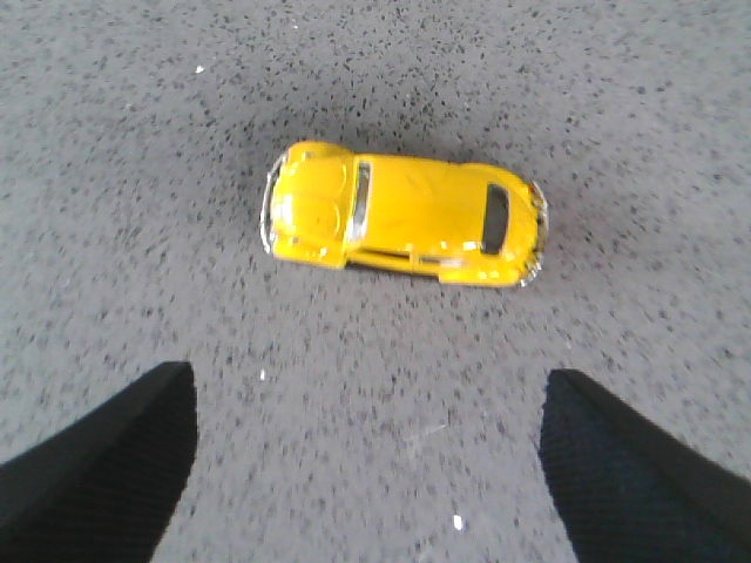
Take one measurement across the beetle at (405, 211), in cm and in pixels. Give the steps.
Real span ≈ 4.3 cm
Endpoints: (397, 271), (413, 157)
Span in pixels = sqrt((413 - 397)^2 + (271 - 157)^2) = 115 px
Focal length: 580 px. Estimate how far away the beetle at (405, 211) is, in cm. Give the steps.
Distance = focal length * real span / span in pixels = 580 * 4.3 / 115 = 21.7 cm
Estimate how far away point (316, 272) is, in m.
0.242
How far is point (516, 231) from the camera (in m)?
0.217
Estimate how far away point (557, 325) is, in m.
0.237
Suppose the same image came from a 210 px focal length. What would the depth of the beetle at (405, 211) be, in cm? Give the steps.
Distance = focal length * real span / span in pixels = 210 * 4.3 / 115 = 7.9 cm
